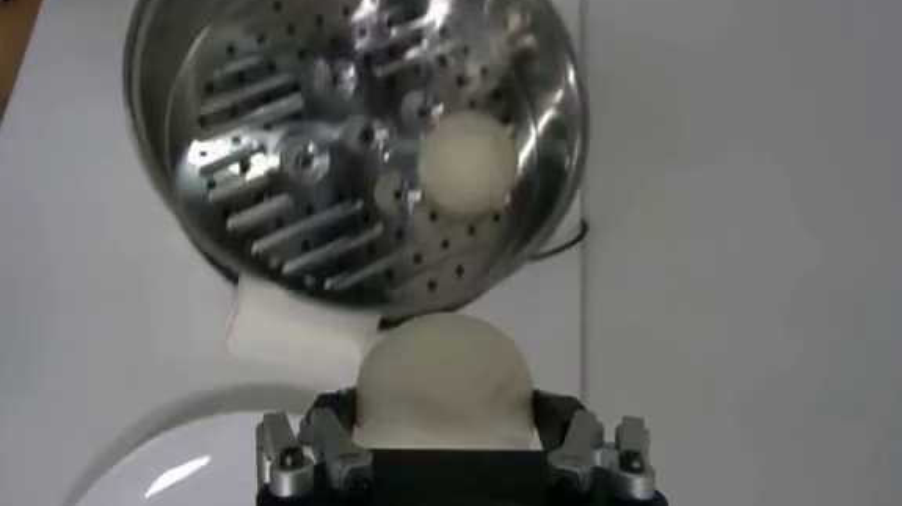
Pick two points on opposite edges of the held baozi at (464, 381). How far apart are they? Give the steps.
Actual span ≈ 7.9 cm
Opposite edges: (357, 380), (531, 383)
Apparent span = √((531 − 357)² + (383 − 380)²) = 174 px
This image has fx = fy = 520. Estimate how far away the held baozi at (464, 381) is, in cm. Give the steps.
Distance = focal length × actual span ÷ apparent span = 520 × 7.9 ÷ 174 = 23.6 cm
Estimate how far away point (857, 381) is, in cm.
62.0
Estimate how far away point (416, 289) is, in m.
0.379
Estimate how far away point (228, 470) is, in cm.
44.4
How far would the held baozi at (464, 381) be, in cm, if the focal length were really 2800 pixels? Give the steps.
Distance = focal length × actual span ÷ apparent span = 2800 × 7.9 ÷ 174 = 127.1 cm
